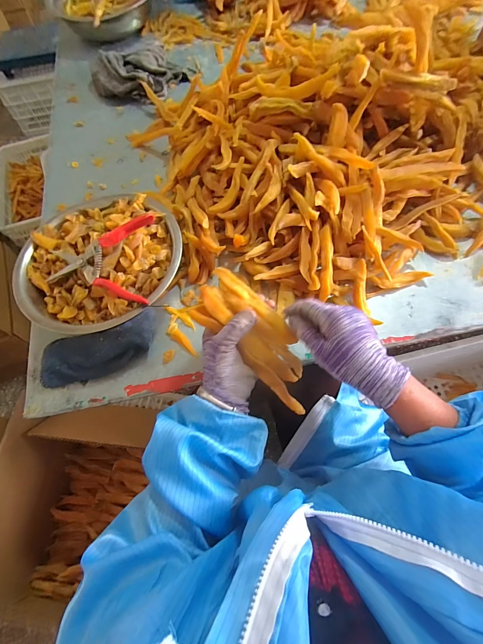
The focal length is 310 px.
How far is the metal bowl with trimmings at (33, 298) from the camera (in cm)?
48.7
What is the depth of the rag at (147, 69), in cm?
74.1
